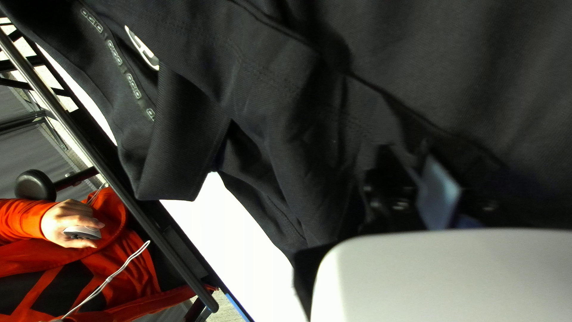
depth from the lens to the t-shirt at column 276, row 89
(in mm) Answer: 161mm.
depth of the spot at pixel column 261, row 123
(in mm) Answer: 179mm.
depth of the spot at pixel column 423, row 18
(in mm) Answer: 142mm.
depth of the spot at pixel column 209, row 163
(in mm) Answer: 216mm.
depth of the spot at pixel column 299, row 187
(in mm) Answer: 180mm.
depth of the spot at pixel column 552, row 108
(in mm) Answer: 127mm.
